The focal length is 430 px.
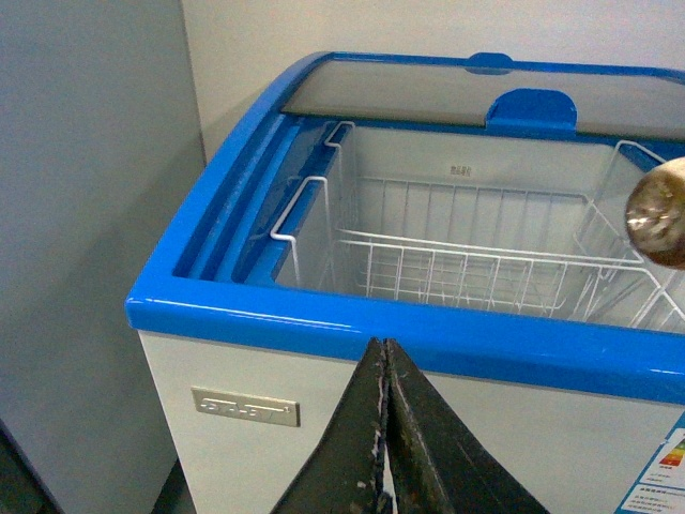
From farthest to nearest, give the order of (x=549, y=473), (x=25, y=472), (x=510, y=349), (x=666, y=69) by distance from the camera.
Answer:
(x=666, y=69) > (x=25, y=472) > (x=549, y=473) > (x=510, y=349)

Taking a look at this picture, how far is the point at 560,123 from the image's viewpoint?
0.39 m

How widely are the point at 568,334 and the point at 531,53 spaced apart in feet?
1.96

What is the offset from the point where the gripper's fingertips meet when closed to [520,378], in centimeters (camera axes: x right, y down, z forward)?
(8.5, 4.0, 12.3)

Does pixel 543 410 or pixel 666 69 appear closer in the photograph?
pixel 543 410

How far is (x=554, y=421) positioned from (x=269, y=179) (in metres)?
0.28

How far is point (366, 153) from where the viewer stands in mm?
713

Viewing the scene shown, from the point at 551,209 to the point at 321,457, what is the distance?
75.9 centimetres

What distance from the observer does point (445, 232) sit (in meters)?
0.78

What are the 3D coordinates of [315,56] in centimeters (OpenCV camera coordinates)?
(-4.0, -31.1, 64.0)

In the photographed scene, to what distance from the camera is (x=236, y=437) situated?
0.30m

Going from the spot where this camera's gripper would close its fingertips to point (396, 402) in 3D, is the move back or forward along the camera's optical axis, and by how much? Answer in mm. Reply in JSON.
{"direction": "back", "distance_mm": 23}

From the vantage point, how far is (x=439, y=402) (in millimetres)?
77

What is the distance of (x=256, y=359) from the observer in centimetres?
25.4

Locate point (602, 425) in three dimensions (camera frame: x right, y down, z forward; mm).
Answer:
(146, 91, 237)

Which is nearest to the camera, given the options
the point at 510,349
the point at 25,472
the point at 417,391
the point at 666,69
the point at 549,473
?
the point at 417,391

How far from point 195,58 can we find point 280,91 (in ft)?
1.30

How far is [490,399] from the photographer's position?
24.0 centimetres

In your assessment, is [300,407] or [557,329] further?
[300,407]

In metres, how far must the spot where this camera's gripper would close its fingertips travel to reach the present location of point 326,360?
0.15

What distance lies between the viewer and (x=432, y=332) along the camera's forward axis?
0.23 m

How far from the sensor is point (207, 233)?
0.967 feet

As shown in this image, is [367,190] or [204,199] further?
[367,190]

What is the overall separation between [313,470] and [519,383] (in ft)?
0.65

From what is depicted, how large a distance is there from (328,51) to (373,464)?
0.73m

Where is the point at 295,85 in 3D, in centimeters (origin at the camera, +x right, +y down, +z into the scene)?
(-5.4, -20.9, 50.0)

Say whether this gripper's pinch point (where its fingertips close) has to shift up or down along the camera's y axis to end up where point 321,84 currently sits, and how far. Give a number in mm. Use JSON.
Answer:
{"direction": "up", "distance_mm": 243}
